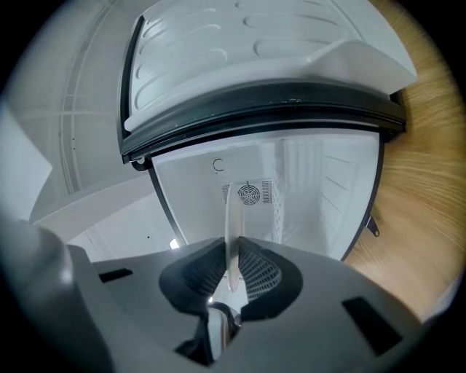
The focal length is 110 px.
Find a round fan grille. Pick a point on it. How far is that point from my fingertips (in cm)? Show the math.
Where the fingertips would meet: pixel (226, 236), depth ≈ 10.7 cm
Round fan grille: pixel (250, 194), depth ≈ 38.7 cm
Ahead = object depth - fingertip depth = 38.7 - 10.7 = 28.0 cm
Right of the fingertips ≈ 6.6 cm
Down from the fingertips ≈ -1.7 cm
Straight-line distance = √(ahead² + right² + down²) = √(28.0² + 6.6² + (-1.7)²) = 28.8 cm
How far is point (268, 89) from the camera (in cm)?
7.5
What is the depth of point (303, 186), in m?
0.339
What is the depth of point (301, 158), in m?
0.307
